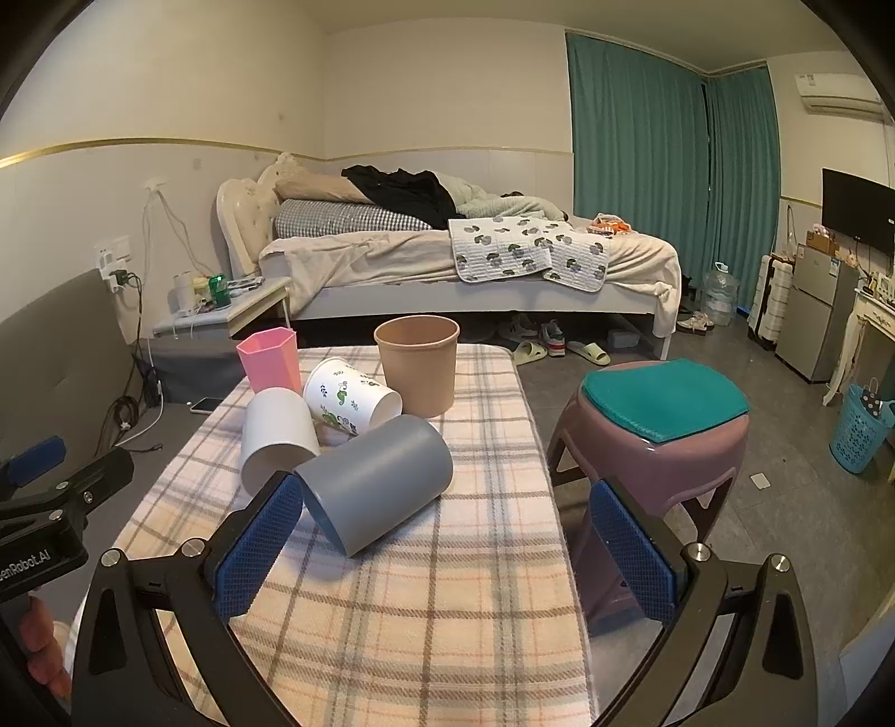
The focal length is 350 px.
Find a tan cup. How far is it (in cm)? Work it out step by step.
Position in the image: (418, 368)
Edges: (380, 362), (455, 368)
Size in pixels = √((455 − 380)² + (368 − 362)²) = 75 px
Actual size ≈ 7.6 cm
Depth = focal length × actual size ÷ size in pixels = 350 × 7.6 ÷ 75 = 35.5 cm
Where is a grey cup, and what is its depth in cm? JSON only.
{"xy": [380, 480], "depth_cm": 21.1}
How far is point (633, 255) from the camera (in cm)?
128.3
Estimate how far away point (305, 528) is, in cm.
23.3
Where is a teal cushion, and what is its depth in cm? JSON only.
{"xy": [660, 414], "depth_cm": 41.2}
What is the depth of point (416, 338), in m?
0.39
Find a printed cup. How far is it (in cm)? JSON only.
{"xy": [350, 396], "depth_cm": 30.7}
